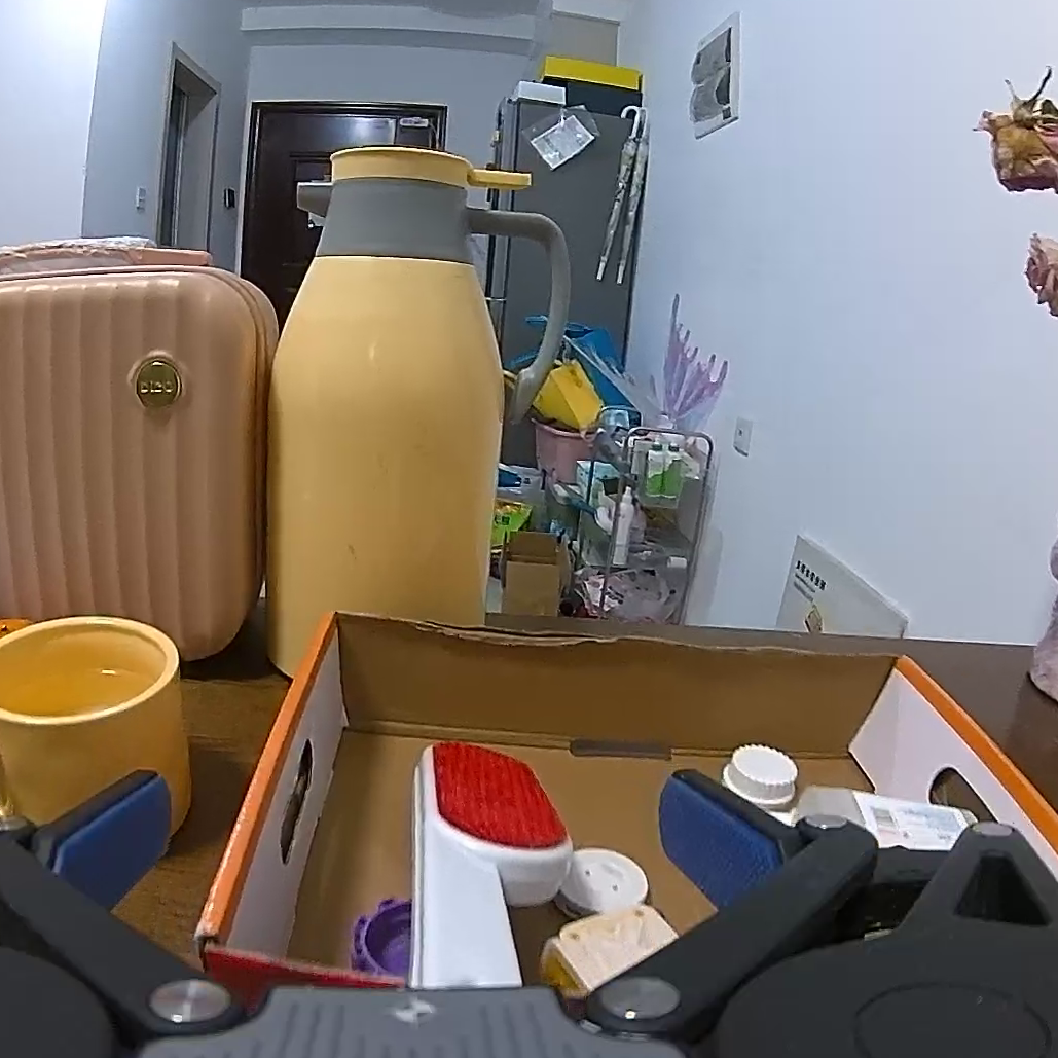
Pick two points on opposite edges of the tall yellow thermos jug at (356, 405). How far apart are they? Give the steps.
True size ~ 13.5 cm
Edges: (270, 394), (505, 426)
Apparent size = sqrt((505 - 270)**2 + (426 - 394)**2) = 237 px
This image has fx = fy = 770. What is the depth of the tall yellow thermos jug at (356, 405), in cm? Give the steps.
Depth = focal length * true size / apparent size = 770 * 13.5 / 237 = 43.9 cm
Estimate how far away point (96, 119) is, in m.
2.139
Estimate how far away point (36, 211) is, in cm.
219.1
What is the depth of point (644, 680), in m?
0.394
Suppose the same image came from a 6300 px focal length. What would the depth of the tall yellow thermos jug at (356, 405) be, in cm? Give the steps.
Depth = focal length * true size / apparent size = 6300 * 13.5 / 237 = 358.9 cm
